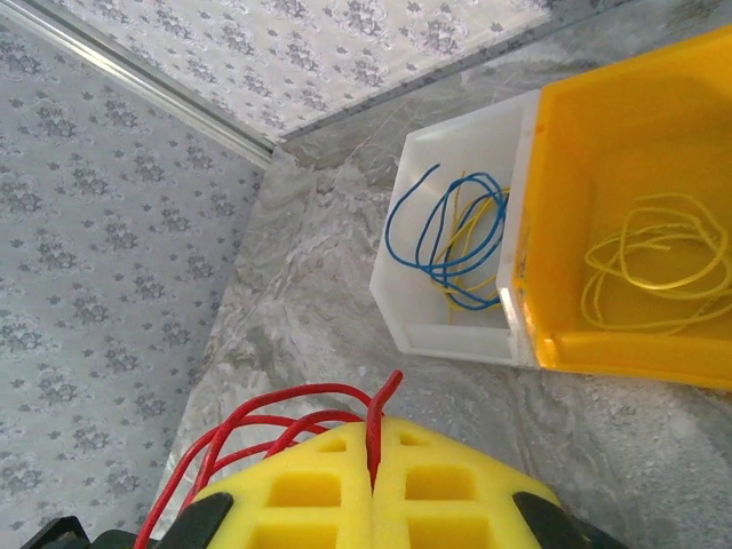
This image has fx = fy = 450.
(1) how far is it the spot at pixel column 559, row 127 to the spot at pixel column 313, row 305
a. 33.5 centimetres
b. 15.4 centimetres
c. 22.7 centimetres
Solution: a
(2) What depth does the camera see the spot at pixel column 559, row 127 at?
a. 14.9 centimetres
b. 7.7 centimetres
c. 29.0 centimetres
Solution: c
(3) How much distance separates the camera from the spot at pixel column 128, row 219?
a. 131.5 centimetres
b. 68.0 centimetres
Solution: b
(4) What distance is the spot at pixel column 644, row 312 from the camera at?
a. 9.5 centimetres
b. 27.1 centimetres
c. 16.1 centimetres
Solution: b
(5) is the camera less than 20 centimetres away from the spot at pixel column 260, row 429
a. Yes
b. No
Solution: b
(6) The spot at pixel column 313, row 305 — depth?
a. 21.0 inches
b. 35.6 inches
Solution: a
